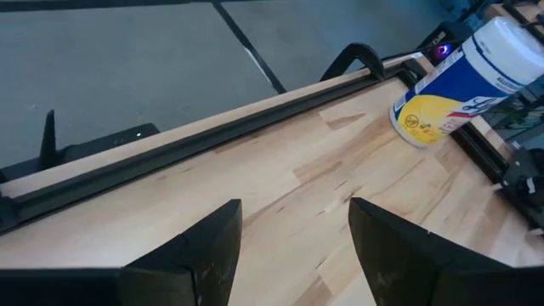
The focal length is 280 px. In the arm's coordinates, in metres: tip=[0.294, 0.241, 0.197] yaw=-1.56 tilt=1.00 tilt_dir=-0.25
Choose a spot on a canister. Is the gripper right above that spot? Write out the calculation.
Canister: at (463, 81)
Going straight down, the gripper lands at: (205, 285)
Gap right in the image ≈ 0.323 m
Gap up in the image ≈ 0.280 m
Image right, in the arm's axes = (cos(yaw), sin(yaw)) = (cos(-1.56), sin(-1.56)) = (0.011, -1.000)
Image up, in the arm's axes = (-sin(yaw), cos(yaw)) = (1.000, 0.011)
Move = gap right × image right + gap up × image up = 0.323 × (0.011, -1.000) + 0.280 × (1.000, 0.011) = (0.284, -0.320) m
New position = tip + move = (0.294, 0.241) + (0.284, -0.320) = (0.578, -0.079) m
Length of the move = √(0.284² + (-0.320)²) = 0.428 m
Lined up (within 0.02 m)? 0.428 ≥ 0.02, so no
